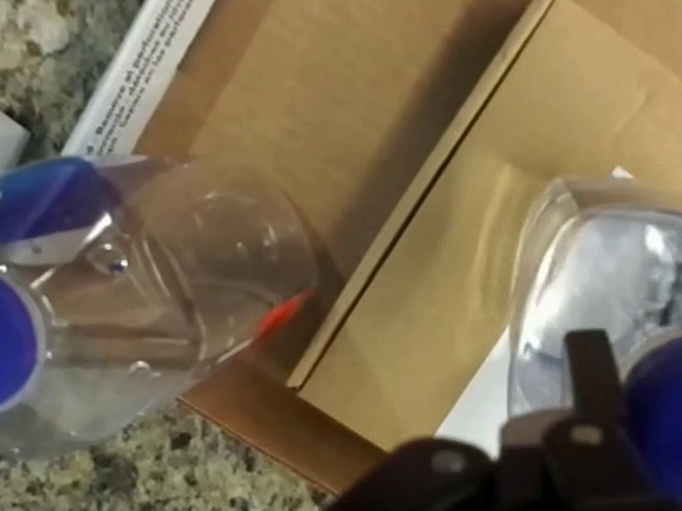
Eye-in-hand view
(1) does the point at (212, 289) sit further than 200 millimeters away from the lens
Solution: yes
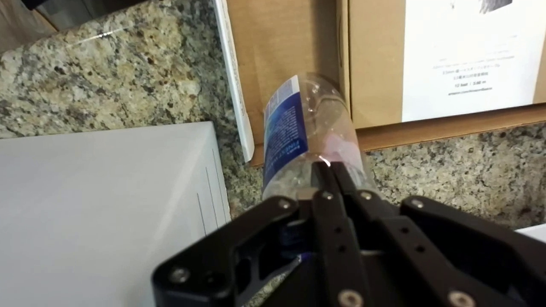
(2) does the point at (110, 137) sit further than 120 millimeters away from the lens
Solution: yes
